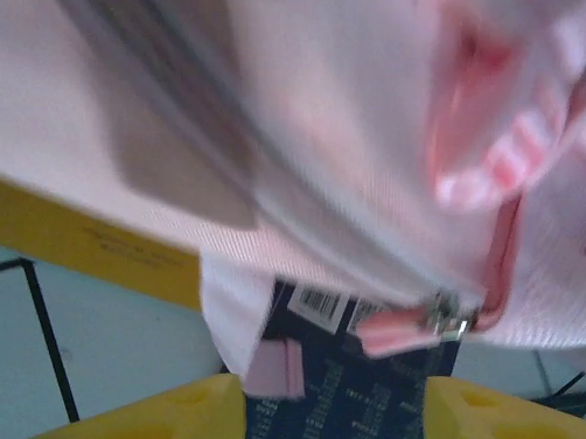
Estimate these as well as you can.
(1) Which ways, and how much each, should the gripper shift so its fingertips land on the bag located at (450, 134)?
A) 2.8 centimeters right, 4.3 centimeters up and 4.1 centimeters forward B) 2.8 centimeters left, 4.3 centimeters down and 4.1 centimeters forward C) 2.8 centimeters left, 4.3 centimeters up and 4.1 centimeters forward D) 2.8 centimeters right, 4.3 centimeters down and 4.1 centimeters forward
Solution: A) 2.8 centimeters right, 4.3 centimeters up and 4.1 centimeters forward
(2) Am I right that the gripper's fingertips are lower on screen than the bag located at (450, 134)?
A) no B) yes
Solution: B) yes
